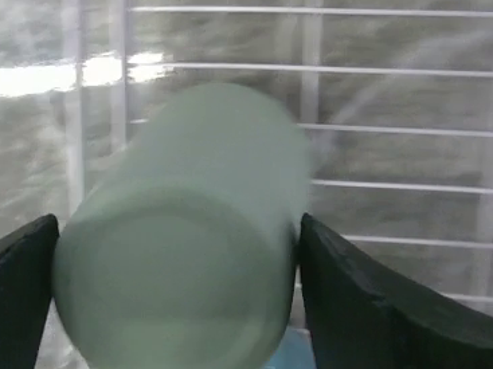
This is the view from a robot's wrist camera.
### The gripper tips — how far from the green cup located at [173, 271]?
2.2 centimetres.

